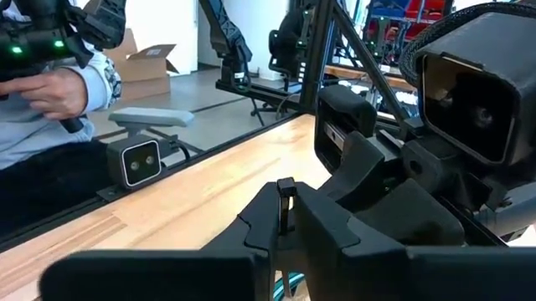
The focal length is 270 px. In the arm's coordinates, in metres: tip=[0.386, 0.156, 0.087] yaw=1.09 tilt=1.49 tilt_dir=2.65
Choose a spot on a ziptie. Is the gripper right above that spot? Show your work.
Ziptie: pixel (286, 188)
Where the gripper would land: below the image
Offset right in the image ≈ -0.005 m
Offset up in the image ≈ -0.006 m, ignoring height (the point only appears above the landing spot because of the viewpoint)
Image right, in the arm's axes = (cos(yaw), sin(yaw)) = (cos(1.09), sin(1.09)) = (0.462, 0.887)
Image up, in the arm's axes = (-sin(yaw), cos(yaw)) = (-0.887, 0.462)
Move = offset right · image right + offset up · image up = -0.005 · (0.462, 0.887) + (-0.006) · (-0.887, 0.462) = (0.003, -0.007) m
Goal = tip + move = (0.386, 0.156) + (0.003, -0.007) = (0.389, 0.149) m
Distance to move = √(0.003² + (-0.007)²) = 0.008 m
Lined up (within 0.02 m)? 0.008 < 0.02, so yes
